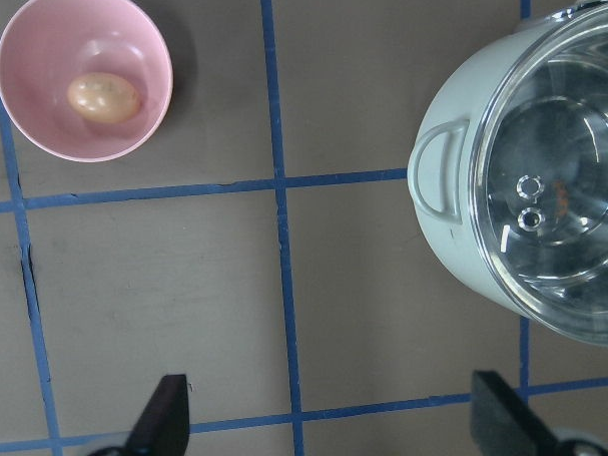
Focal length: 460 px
Input: Move the jaws to point at the egg at (102,96): how far each way? Answer in inches.
Output: left 6.8 inches and up 5.3 inches
Input: Need to align with the bowl at (27,126): what's my horizontal and vertical correction? Answer in inches.
Output: left 8.6 inches and up 4.2 inches
Input: Is the gripper going to be short of the egg at (102,96) even after moving 6 inches in the direction it points?
Output: yep
Input: Distance the end effector must still advance to draw level with the bowl at (27,126)? Answer in inches.
Output: 8.5 inches
